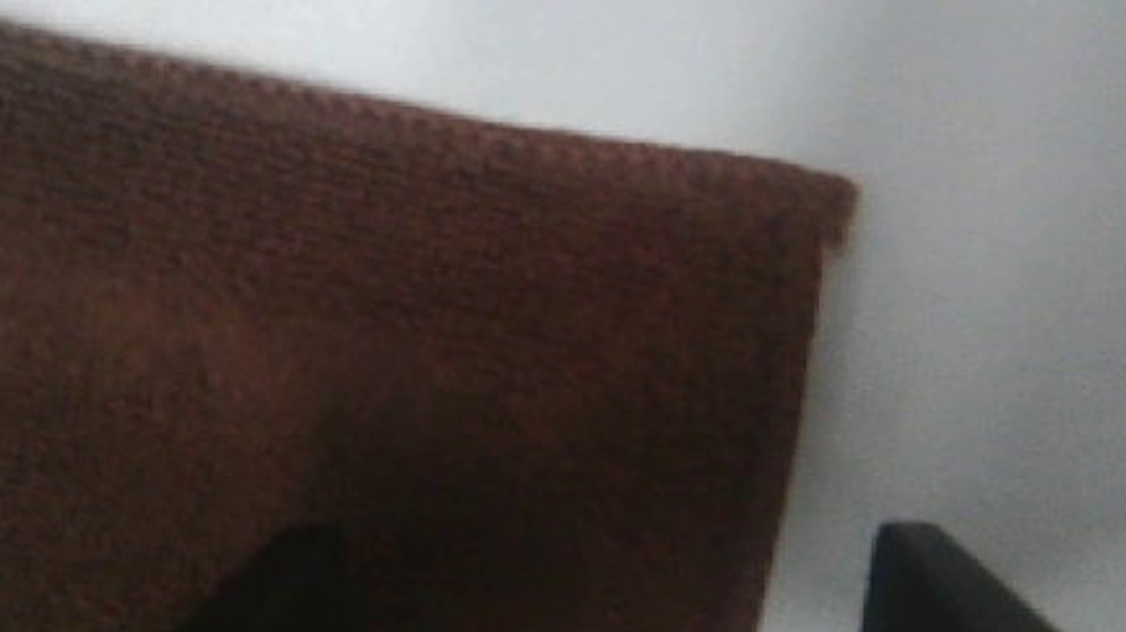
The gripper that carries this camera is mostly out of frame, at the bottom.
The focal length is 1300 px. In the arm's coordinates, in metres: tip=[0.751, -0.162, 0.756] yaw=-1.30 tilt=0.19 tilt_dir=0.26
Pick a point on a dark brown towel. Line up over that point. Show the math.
Dark brown towel: at (120, 316)
Going straight down, the gripper lands at: (606, 620)
Error right in the image: about -0.043 m
Error up in the image: about 0.029 m
Image right, in the arm's axes = (cos(yaw), sin(yaw)) = (cos(-1.30), sin(-1.30)) = (0.267, -0.964)
Image up, in the arm's axes = (-sin(yaw), cos(yaw)) = (0.964, 0.267)
Move = error right * image right + error up * image up = -0.043 * (0.267, -0.964) + 0.029 * (0.964, 0.267) = (0.016, 0.049) m
Target = tip + move = (0.751, -0.162) + (0.016, 0.049) = (0.767, -0.113) m
Length of the move = sqrt(0.016^2 + 0.049^2) = 0.052 m
Lined up before moving (within 0.02 m)? 0.052 >= 0.02, so no
